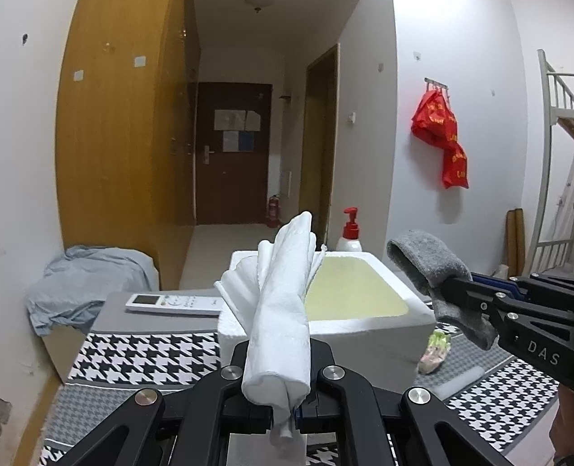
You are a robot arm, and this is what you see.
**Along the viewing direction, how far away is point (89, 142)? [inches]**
roughly 43.2 in

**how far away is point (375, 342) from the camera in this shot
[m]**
roughly 0.192 m

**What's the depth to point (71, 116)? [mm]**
roughly 1022 mm

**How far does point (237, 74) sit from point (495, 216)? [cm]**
roughly 355.4 cm

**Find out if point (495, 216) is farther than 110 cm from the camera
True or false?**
true

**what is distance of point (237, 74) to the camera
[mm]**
roughly 3410 mm

